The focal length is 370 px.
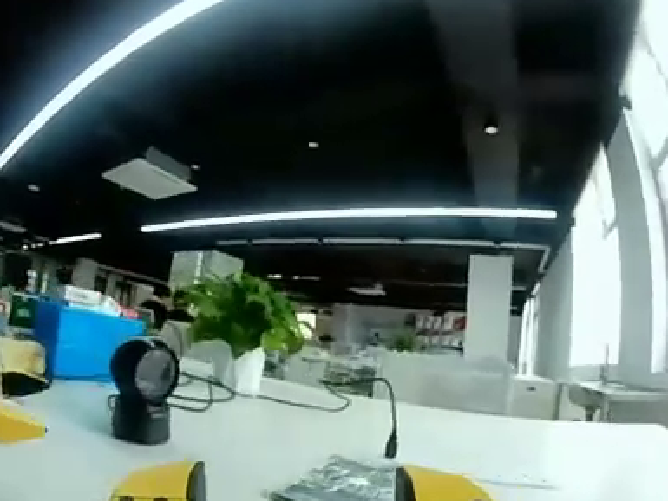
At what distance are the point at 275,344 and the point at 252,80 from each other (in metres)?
2.42

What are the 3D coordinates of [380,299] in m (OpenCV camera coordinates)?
(0.706, 0.722, 5.466)

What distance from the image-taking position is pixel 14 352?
0.47 meters

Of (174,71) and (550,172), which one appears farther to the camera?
(550,172)

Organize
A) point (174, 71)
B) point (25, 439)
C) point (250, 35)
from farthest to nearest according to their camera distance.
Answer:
1. point (174, 71)
2. point (250, 35)
3. point (25, 439)

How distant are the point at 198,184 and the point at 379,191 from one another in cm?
216.5

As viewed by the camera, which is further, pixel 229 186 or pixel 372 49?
pixel 229 186

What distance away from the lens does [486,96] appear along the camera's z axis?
2.38 m

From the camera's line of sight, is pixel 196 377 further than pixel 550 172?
No

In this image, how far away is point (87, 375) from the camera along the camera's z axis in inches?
23.38

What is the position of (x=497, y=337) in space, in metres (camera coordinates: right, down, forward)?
(2.360, 1.191, 4.828)

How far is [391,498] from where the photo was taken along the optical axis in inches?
12.43

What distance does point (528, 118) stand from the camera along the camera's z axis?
2515 millimetres

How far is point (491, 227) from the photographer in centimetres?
449.2

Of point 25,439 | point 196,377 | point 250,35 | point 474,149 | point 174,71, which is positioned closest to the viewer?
point 25,439

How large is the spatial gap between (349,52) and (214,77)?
1.09m

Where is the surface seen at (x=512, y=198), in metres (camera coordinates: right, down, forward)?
(1.915, -0.598, 3.614)

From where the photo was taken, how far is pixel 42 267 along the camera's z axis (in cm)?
492.6

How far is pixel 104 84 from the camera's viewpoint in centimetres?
257.5

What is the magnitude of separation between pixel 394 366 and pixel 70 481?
3.546 ft

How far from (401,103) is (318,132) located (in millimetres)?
834

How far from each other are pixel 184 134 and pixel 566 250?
4549 millimetres

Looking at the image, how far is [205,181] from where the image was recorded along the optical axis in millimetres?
4196
